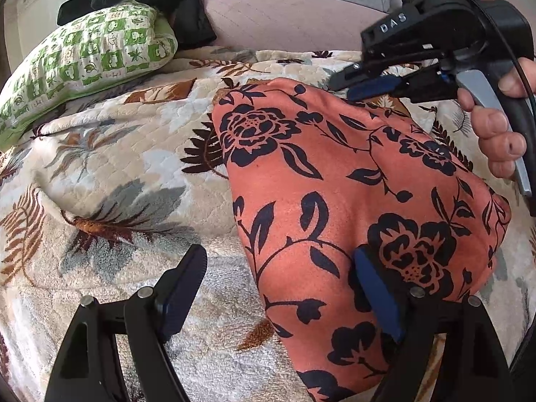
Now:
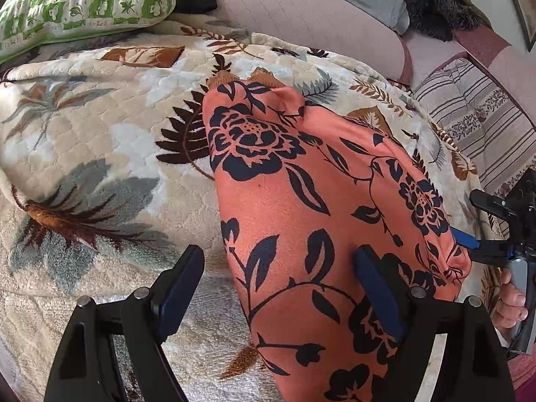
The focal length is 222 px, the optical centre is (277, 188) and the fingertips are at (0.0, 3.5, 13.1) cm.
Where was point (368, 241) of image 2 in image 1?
[366, 200]
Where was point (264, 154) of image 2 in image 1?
[262, 140]
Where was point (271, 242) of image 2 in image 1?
[269, 208]
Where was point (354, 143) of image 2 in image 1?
[353, 118]
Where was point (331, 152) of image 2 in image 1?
[330, 128]
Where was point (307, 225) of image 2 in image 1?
[300, 189]
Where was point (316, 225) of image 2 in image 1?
[309, 189]
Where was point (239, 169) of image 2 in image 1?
[242, 157]
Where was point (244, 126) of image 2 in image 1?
[245, 123]
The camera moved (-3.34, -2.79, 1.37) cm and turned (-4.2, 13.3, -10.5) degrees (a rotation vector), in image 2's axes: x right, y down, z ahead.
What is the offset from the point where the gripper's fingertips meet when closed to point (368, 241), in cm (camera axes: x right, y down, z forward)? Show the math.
Same point in image 1: (366, 200)
Lens distortion: small
Without the rotation = (366, 200) rotated by (4.2, -13.3, 10.5) degrees = (308, 194)
Shift in x = 308 - 368 = -60 px
Pixels from centre = 308 - 277 = 31 px
Depth = (focal length * move right - pixels from centre * move ahead) / shift = (222 * (-3.34) - 31 * 1.37) / (-60) = (-741.48 - 42.47) / (-60) = -783.95 / (-60) = 13.1 cm
Right of the camera: about 5.8 cm
Down from the camera: about 3.4 cm
From the fingertips = (right, down, depth) - fingertips = (5.8, 3.4, 13.1) - (0.0, 3.5, 13.1) = (5.8, -0.1, 0.0) cm
If I closed now, would that point be between the fingertips? no
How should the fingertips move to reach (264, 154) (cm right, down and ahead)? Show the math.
Same point in image 1: (262, 140)
Lens distortion: small
Without the rotation = (262, 140) rotated by (4.2, -13.3, 10.5) degrees = (219, 113)
Shift in x = 219 - 264 = -45 px
Pixels from centre = 219 - 277 = -58 px
Depth = (focal length * move right - pixels from centre * move ahead) / shift = (222 * (-3.34) - (-58) * 1.37) / (-45) = (-741.48 - (-79.46)) / (-45) = -662.02 / (-45) = 14.7 cm
Right of the camera = (x - centre x) * depth / focal length = (264 - 277) * 14.7 / 222 = -0.9 cm
Down from the camera = (y - centre y) * depth / focal length = (154 - 188) * 14.7 / 222 = -2.3 cm
From the fingertips = (right, down, depth) - fingertips = (-0.9, -2.3, 14.7) - (0.0, 3.5, 13.1) = (-0.9, -5.8, 1.6) cm
If I closed now, would that point be between the fingertips? no
